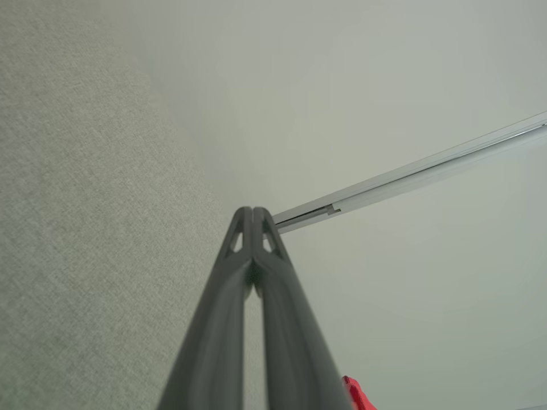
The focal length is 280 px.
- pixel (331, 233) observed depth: 79 cm
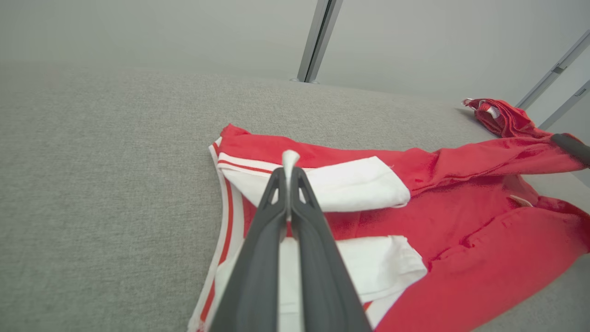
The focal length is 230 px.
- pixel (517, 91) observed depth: 97 cm
